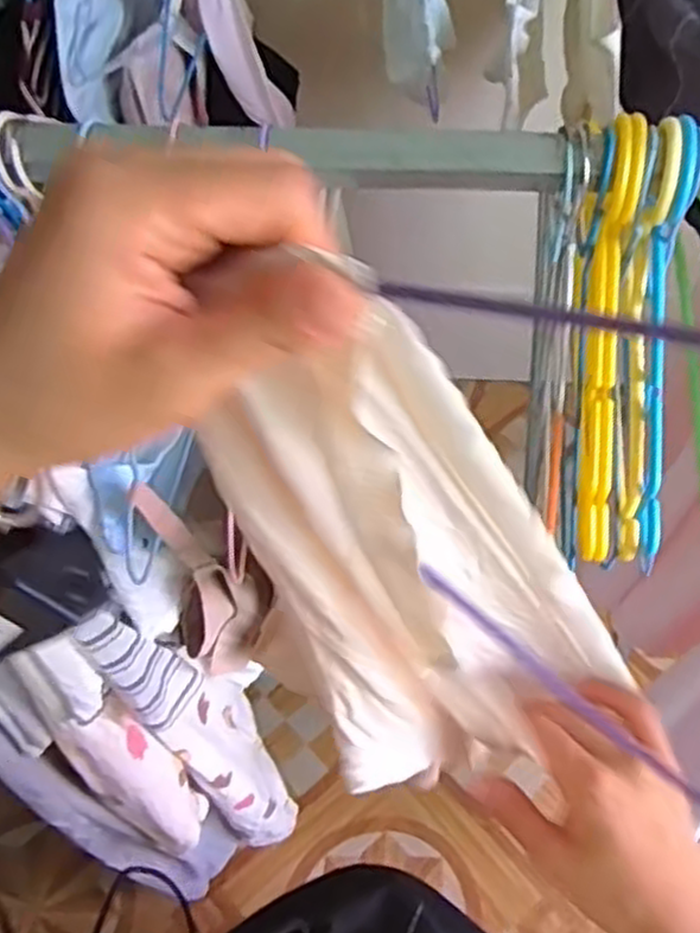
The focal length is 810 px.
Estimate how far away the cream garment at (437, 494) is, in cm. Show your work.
Opposite edges: (269, 369), (504, 759)
Physical size ~ 18.5 cm
Apparent size = sqrt((504 - 269)**2 + (759 - 369)**2) = 455 px
Depth = focal length * physical size / apparent size = 810 * 18.5 / 455 = 32.9 cm
